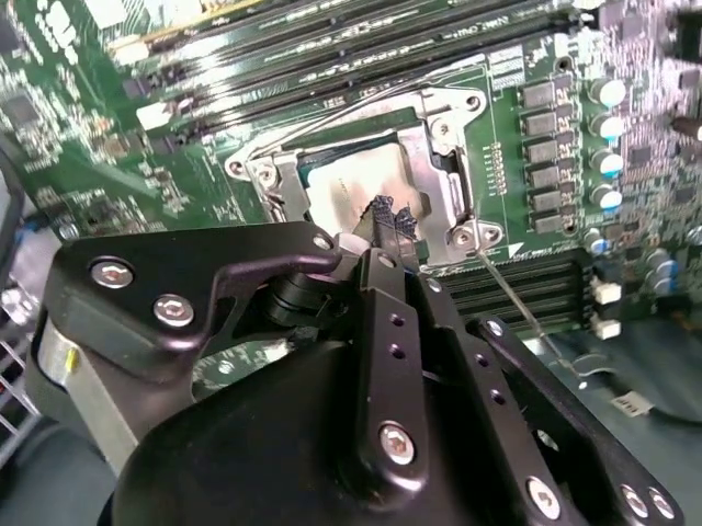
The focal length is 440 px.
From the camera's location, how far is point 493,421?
0.075 m

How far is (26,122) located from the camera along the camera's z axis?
171 millimetres

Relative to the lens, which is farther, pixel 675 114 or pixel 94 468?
pixel 94 468

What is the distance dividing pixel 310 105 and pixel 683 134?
13.6cm

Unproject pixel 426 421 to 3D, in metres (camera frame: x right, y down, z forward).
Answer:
(0.012, 0.025, 0.069)

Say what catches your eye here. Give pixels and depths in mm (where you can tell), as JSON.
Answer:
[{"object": "cpu cover", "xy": [427, 164], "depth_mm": 156}, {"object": "thin wire rod", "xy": [514, 301]}]

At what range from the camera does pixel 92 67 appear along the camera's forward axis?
159 mm

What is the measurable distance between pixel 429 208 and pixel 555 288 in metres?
0.076

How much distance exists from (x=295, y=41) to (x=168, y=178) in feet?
0.251

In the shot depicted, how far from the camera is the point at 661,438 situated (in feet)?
0.525

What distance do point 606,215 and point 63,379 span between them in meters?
0.190

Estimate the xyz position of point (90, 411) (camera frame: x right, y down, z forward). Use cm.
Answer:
(-4.2, 2.4, 6.9)

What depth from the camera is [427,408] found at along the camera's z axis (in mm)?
82

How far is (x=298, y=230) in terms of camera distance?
11.3 centimetres

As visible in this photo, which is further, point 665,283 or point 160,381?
point 665,283

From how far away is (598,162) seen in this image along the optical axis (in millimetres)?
159

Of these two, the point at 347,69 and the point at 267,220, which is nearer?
the point at 347,69

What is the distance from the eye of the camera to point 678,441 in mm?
158
